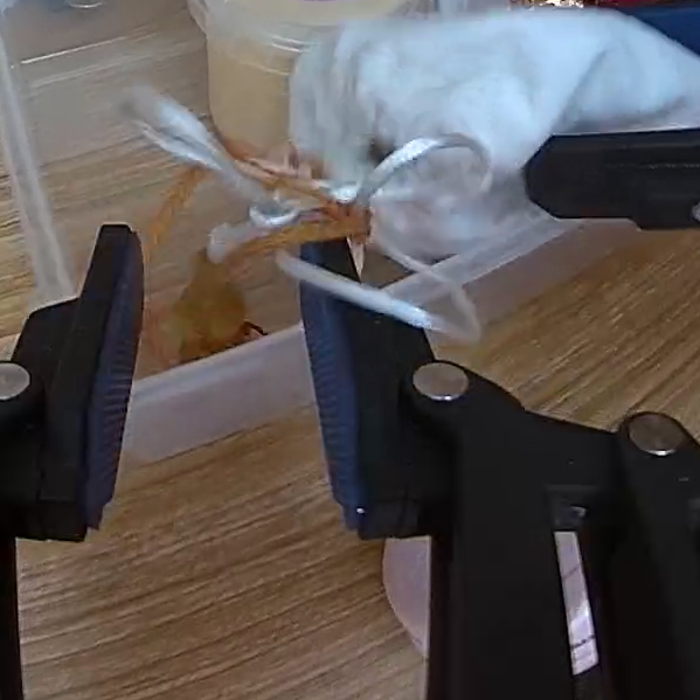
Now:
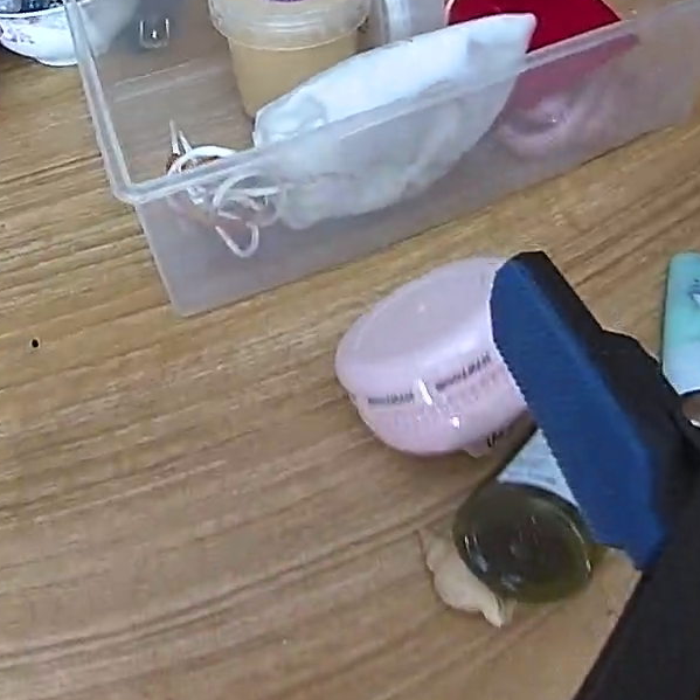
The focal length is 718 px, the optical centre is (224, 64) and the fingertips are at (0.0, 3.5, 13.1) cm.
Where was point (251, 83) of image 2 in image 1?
[238, 106]
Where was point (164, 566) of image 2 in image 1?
out of view
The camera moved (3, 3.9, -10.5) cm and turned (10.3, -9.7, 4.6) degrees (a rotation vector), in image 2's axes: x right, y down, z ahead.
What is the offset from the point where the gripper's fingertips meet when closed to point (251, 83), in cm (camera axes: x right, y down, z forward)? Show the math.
Match in image 1: (238, 106)
Lens distortion: small
Without the rotation = (238, 106) rotated by (-10.3, 9.7, -4.6) degrees = (372, 234)
Shift in y = 234 - 83 = 151 px
Pixels from centre = 234 - 64 = 170 px
Depth = (focal length × move down - pixels from centre × move ahead) / shift = (718 × 3.9 - 170 × (-10.5)) / 151 = (2800.2 - (-1785)) / 151 = 4585.2 / 151 = 30.4 cm
Right of the camera = (x - centre x) × depth / focal length = (251 - 224) × 30.4 / 718 = 1.1 cm
Down from the camera = (y - centre y) × depth / focal length = (83 - 64) × 30.4 / 718 = 0.8 cm
From the fingertips = (right, down, depth) - fingertips = (1.1, 0.8, 30.4) - (0.0, 3.5, 13.1) = (1.1, -2.7, 17.3) cm
If I closed now, would that point be between the fingertips? no
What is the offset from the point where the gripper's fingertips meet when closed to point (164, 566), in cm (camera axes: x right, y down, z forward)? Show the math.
Match in image 1: out of view, so can't triangulate
Depth by eye ≈ 17.4 cm
Right of the camera ≈ -1.8 cm
Down from the camera ≈ 14.8 cm
From the fingertips = (right, down, depth) - fingertips = (-1.8, 14.8, 17.4) - (0.0, 3.5, 13.1) = (-1.8, 11.3, 4.3) cm
If I closed now, would that point be between the fingertips? no
